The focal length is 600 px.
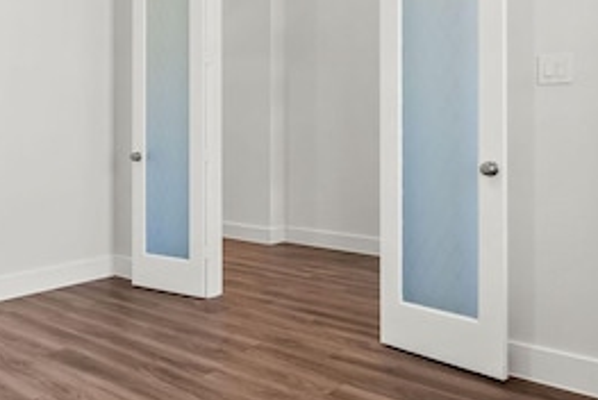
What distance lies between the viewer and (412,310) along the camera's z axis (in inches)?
120

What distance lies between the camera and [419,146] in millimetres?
3030

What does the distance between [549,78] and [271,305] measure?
2023 millimetres

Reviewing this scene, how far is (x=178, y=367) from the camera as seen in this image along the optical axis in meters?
2.74

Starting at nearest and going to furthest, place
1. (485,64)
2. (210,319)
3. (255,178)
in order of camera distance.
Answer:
(485,64)
(210,319)
(255,178)

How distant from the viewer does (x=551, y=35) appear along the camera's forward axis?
8.91ft

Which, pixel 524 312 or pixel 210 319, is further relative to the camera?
pixel 210 319

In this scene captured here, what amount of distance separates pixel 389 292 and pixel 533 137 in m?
0.98

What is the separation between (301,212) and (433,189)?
303 cm

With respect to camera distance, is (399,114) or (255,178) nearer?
(399,114)

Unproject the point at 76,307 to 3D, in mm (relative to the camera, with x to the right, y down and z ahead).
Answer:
(-1379, 652, 3586)

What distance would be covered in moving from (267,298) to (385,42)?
1816mm

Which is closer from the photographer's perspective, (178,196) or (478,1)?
(478,1)

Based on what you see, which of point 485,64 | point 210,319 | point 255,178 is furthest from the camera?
point 255,178

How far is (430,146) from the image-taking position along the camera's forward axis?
2.99 m

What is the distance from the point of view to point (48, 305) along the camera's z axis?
362 centimetres

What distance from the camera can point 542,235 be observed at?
2.82 metres

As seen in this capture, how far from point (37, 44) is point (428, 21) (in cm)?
256

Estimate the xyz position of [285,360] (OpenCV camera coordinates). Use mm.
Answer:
(-91, 726, 2897)

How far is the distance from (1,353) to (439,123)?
7.75 feet

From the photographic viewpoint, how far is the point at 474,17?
2.76 meters

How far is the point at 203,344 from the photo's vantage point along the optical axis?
10.0 ft

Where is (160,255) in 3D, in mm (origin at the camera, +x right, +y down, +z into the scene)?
(-975, 371, 4080)
